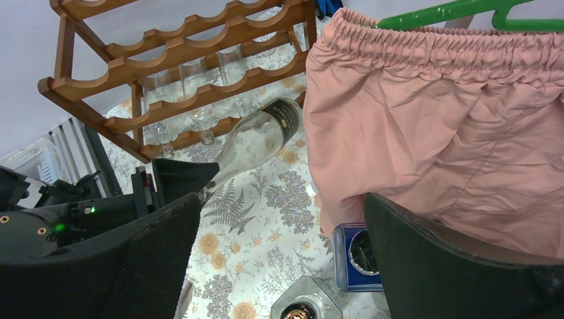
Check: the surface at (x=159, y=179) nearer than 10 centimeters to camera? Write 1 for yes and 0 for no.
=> 0
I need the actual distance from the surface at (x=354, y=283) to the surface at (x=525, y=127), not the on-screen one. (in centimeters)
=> Straight line: 18.6 centimeters.
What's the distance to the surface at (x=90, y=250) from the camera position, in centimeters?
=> 7.4 centimeters, roughly.
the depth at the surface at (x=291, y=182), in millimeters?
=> Roughly 588 millimeters.
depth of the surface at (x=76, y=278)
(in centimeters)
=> The surface at (x=76, y=278) sits about 6.1 centimeters away.
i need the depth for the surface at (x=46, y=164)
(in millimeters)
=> About 712 millimeters from the camera.
